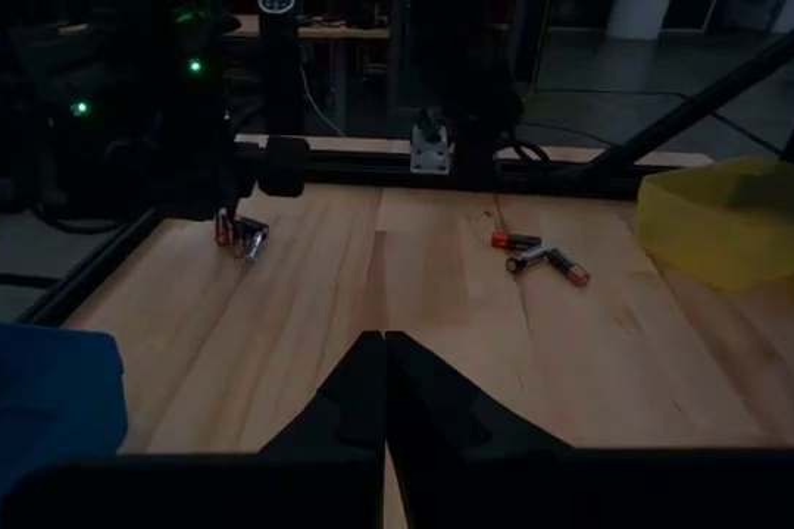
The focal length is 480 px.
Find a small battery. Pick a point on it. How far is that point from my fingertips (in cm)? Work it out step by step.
Where the fingertips would meet: at (387, 352), depth ≈ 11.0 cm
Small battery: at (560, 262), depth ≈ 45.2 cm
Forward = object depth - fingertip depth = 45.2 - 11.0 = 34.2 cm
Right of the fingertips ≈ 19.7 cm
Down from the fingertips ≈ -2.6 cm
Total distance = √(forward² + right² + down²) = √(34.2² + 19.7² + (-2.6)²) = 39.6 cm
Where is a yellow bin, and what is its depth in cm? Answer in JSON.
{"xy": [753, 234], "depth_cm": 41.6}
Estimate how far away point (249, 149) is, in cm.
43.2
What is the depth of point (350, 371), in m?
0.082
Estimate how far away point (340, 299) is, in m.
0.423
